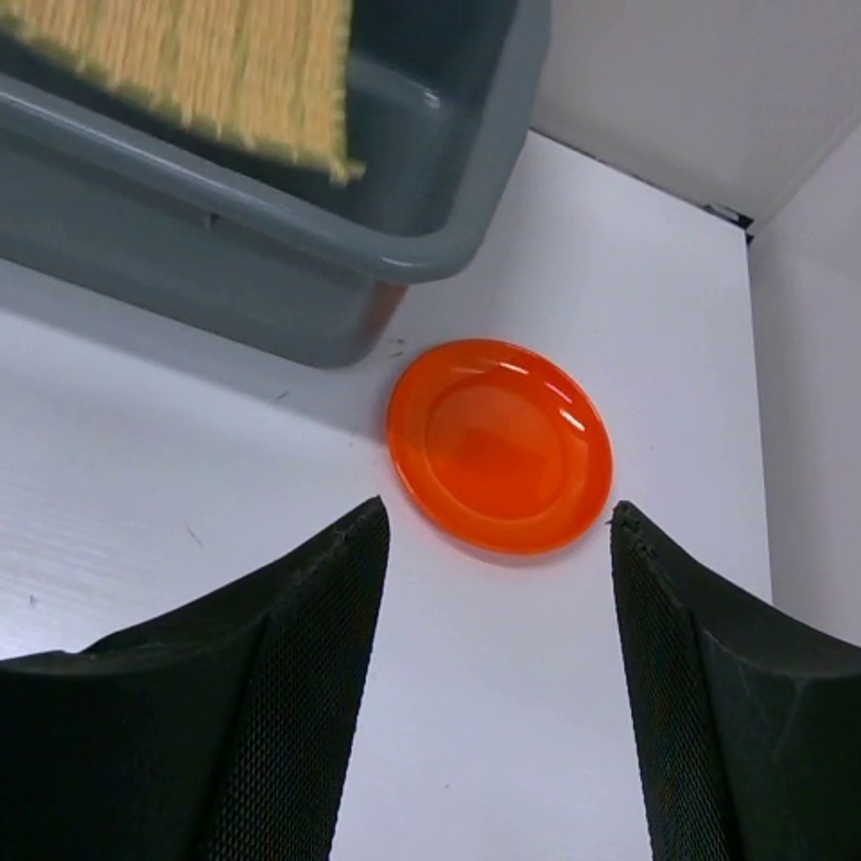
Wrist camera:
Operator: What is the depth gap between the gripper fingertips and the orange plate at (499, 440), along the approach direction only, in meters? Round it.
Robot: 0.21 meters
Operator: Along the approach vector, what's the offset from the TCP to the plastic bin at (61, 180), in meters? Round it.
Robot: 0.21 meters
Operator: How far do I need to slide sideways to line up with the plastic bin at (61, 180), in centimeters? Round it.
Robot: 21 centimeters left
